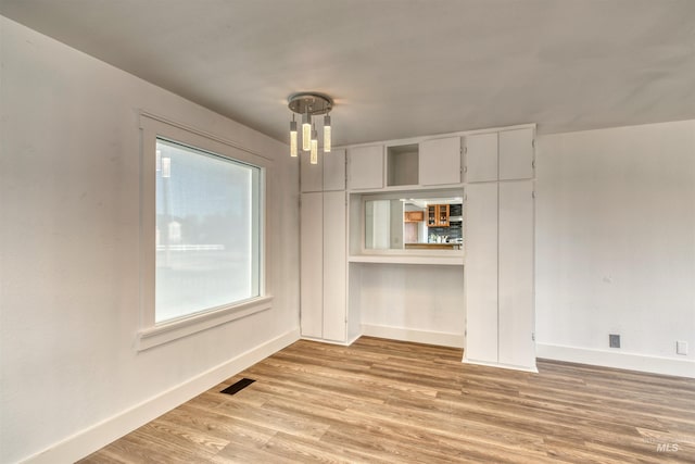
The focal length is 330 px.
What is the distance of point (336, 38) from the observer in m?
1.79

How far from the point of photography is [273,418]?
7.73 feet

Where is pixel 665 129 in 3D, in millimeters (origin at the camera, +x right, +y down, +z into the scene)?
(3053, -981, 3133)

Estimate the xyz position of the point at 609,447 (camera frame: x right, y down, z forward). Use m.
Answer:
(1.64, 1.34, 2.03)

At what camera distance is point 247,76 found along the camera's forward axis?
2.25 metres

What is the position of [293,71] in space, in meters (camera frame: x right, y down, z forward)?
(-0.36, -1.07, 2.16)

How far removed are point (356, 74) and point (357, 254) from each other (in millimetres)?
2358

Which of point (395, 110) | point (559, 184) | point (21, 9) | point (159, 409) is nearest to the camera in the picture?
point (21, 9)

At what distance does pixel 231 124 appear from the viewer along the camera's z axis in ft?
10.1

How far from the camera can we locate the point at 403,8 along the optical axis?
5.08 ft

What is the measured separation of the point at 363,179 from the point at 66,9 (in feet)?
9.13

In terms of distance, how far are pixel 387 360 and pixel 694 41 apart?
3.30 m

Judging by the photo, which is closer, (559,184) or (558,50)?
(558,50)

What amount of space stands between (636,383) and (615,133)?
93.5 inches

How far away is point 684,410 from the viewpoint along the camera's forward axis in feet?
8.08

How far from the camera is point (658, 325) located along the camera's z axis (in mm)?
3141

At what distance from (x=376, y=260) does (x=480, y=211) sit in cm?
126

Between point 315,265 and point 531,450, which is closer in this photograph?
point 531,450

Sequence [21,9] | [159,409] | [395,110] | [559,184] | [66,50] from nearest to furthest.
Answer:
[21,9], [66,50], [159,409], [395,110], [559,184]

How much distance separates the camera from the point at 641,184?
10.5ft

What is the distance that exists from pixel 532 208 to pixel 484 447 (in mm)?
2151

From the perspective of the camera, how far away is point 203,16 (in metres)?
1.62

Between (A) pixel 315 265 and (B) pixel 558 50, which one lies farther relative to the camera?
(A) pixel 315 265
